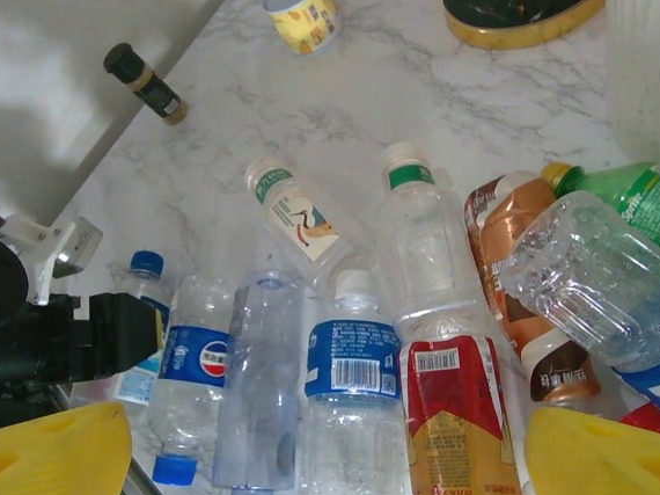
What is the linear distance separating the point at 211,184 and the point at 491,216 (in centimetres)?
32.6

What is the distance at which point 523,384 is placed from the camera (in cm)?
28.9

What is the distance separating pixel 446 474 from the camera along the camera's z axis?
0.23 meters

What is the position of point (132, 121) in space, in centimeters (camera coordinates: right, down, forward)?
(-28.1, -18.0, 64.5)

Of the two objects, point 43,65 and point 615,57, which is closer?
point 615,57

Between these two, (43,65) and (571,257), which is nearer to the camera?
(571,257)

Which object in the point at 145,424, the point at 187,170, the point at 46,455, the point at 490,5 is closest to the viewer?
the point at 46,455

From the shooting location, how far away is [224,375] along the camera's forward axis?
34.3cm

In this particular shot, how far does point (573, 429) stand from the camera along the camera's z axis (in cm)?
7.8

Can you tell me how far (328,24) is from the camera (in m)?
0.51

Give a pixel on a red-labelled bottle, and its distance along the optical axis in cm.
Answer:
(455, 430), 23.9 cm

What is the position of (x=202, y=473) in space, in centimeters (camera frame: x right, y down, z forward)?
(-10.0, 17.7, 35.2)

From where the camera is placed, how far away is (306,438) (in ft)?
1.00

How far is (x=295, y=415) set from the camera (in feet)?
1.12

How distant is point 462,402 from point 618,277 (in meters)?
0.10

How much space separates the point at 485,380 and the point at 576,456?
0.18 meters

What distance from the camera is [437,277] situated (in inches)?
10.90

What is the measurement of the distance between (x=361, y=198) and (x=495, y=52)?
183mm
